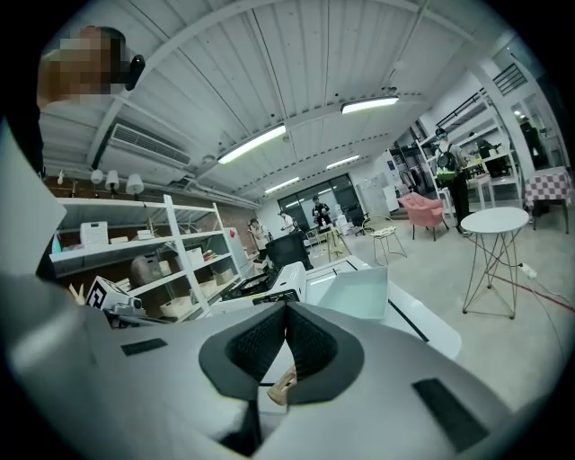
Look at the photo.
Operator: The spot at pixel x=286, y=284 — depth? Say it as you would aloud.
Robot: Forty centimetres.
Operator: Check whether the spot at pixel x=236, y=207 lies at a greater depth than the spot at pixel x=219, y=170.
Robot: Yes.
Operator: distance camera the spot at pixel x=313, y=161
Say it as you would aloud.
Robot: Three hundred eighty-six centimetres.
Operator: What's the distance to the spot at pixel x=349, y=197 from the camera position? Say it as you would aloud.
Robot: Four hundred fifty-one centimetres.
